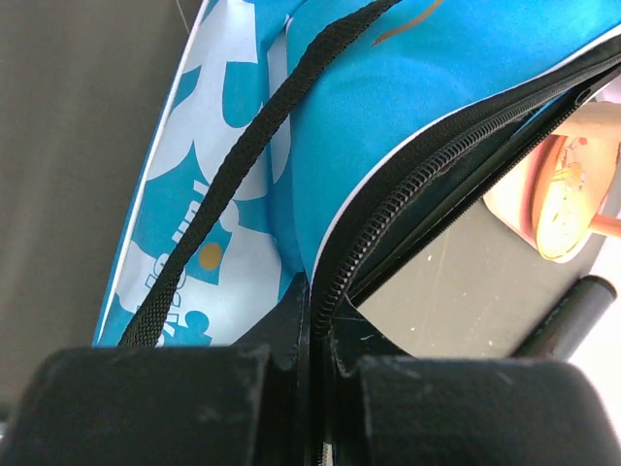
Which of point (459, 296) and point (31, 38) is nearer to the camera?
point (31, 38)

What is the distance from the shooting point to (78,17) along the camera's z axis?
0.582 ft

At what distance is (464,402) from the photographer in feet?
0.101

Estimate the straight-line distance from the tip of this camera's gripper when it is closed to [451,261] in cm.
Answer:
33.4

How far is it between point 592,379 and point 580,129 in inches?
27.68

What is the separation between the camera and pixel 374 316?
1.274 ft

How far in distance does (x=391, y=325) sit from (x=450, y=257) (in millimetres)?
107

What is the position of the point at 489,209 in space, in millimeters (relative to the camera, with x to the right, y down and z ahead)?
(202, -28, 439)

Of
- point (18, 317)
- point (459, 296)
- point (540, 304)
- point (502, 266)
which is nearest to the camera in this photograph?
point (18, 317)

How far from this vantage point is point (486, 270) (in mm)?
503

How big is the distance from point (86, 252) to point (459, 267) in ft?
1.285

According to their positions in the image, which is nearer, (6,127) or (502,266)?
(6,127)

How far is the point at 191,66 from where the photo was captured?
0.204 meters

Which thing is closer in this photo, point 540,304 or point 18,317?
point 18,317

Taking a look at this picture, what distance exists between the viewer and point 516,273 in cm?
56.5

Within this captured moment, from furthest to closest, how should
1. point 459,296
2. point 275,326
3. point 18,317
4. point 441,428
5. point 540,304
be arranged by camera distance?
point 540,304 > point 459,296 > point 18,317 > point 275,326 > point 441,428

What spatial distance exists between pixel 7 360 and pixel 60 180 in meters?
0.105

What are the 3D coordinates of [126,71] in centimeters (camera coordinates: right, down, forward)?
(-9.8, -8.4, 19.5)

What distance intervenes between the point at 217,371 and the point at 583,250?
865 millimetres

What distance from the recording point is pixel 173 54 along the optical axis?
205 millimetres

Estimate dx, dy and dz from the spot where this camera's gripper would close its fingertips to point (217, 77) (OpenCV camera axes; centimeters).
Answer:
(-5.4, -10.4, 5.5)

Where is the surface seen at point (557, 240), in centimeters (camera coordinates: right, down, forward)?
(32.1, 0.9, 49.9)

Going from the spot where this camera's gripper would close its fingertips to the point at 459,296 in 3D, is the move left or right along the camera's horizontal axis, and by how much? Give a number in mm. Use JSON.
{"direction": "right", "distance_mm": 183}

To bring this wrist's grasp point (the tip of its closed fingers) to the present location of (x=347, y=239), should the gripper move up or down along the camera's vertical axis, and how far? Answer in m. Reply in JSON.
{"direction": "up", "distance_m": 0.018}

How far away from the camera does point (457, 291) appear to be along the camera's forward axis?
1.562ft

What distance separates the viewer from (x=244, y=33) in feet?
0.668

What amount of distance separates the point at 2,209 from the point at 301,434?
7.80 inches
